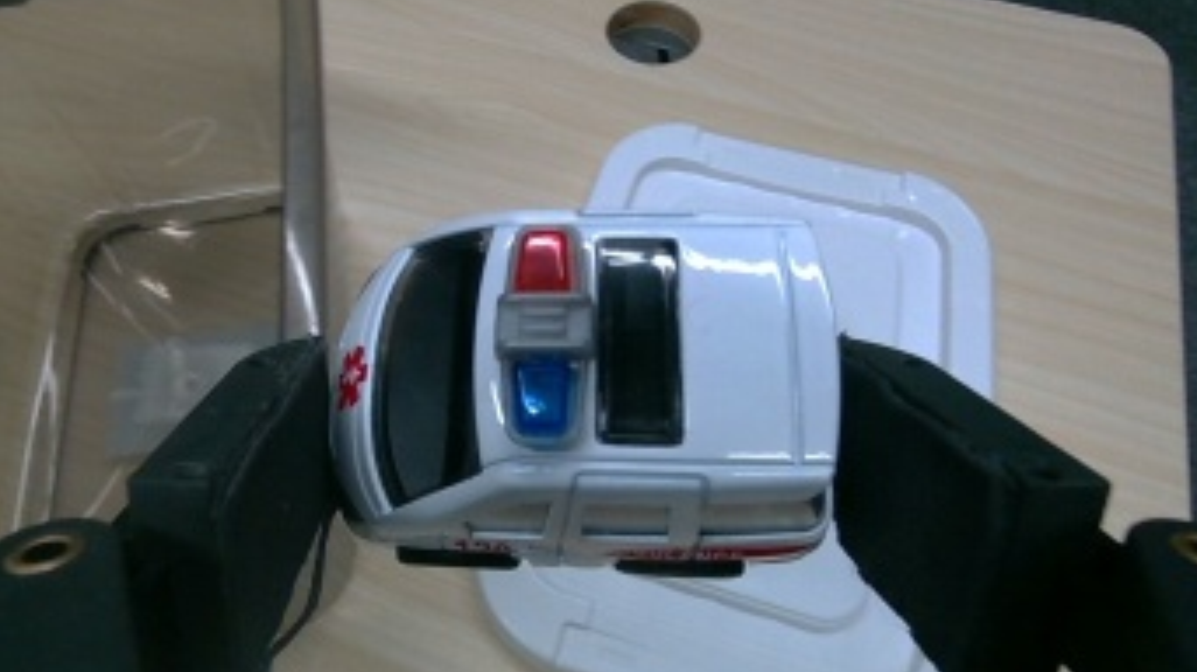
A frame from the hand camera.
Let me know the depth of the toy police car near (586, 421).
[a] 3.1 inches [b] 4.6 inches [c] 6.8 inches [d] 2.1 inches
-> a
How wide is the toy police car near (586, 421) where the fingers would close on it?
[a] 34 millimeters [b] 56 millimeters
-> b
